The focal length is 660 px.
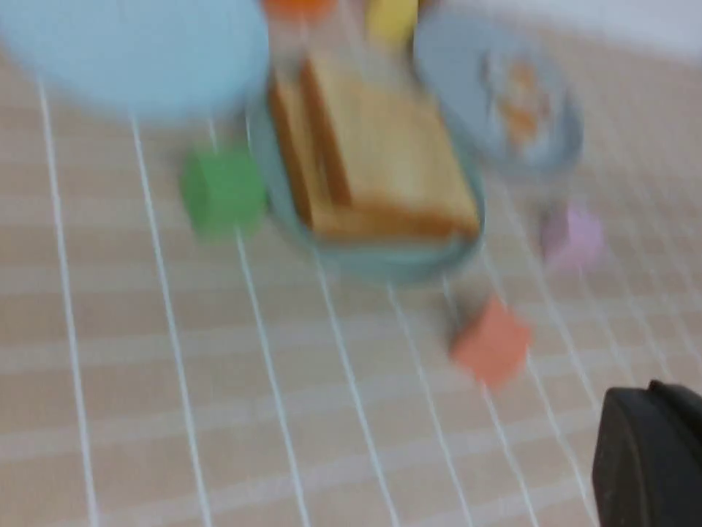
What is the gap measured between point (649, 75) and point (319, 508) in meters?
0.798

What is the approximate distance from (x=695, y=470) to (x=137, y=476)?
0.284 meters

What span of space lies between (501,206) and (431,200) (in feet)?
0.427

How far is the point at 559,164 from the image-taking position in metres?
0.641

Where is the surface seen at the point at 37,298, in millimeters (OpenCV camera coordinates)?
(-159, 18, 348)

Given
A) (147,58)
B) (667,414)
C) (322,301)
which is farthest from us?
(147,58)

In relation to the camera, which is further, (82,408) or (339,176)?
(339,176)

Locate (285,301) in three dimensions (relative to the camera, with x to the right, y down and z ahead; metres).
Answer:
(-0.041, 0.024, 0.414)

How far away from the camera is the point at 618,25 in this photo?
84.6 centimetres

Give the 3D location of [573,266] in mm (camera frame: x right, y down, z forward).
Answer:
(190, 3, 556)

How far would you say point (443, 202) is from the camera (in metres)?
0.470

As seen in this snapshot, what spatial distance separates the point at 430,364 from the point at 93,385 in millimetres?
206

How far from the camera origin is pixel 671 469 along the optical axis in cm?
8.8

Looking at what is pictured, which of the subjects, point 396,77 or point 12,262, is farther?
point 396,77

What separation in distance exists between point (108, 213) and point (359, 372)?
17.5 cm

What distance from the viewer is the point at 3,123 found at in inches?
15.61

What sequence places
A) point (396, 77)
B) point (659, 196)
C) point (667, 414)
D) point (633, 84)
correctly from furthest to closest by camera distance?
point (633, 84) > point (659, 196) > point (396, 77) > point (667, 414)

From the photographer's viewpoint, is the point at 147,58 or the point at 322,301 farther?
the point at 147,58

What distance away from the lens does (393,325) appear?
17.33 inches

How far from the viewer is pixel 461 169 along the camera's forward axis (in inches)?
22.01

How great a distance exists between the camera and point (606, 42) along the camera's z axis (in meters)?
0.872

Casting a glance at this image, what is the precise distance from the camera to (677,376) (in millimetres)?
544

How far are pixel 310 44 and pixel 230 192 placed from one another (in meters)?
0.231
